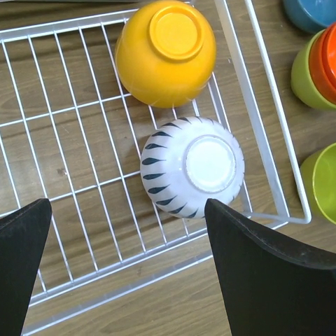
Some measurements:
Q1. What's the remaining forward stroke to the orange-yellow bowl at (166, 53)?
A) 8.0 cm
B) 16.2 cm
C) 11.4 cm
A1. B

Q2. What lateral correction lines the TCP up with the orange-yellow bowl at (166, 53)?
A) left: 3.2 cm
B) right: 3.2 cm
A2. B

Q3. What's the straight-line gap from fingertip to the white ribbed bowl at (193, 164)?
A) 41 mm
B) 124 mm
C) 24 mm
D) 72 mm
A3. B

